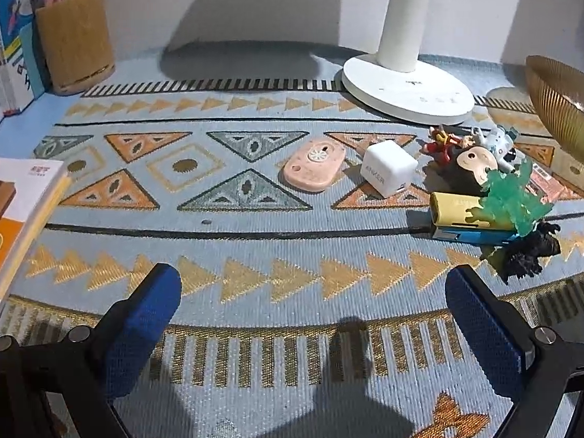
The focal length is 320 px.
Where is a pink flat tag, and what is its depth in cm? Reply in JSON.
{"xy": [314, 168], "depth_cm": 21.8}
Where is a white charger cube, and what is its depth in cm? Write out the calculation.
Position in the image: (389, 168)
Opposite edges: (367, 147), (408, 186)
Span in the image = sqrt((408 - 367)^2 + (186 - 147)^2) = 57 px
True span: about 3.9 cm
Depth = focal length * true span / span in the image = 320 * 3.9 / 57 = 21.9 cm
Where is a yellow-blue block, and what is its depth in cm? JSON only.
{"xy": [459, 225], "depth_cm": 17.7}
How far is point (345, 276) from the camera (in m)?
0.167
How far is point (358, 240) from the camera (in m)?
0.187
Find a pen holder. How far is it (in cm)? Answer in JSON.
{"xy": [75, 41], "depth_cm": 27.5}
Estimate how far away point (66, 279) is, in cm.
13.9
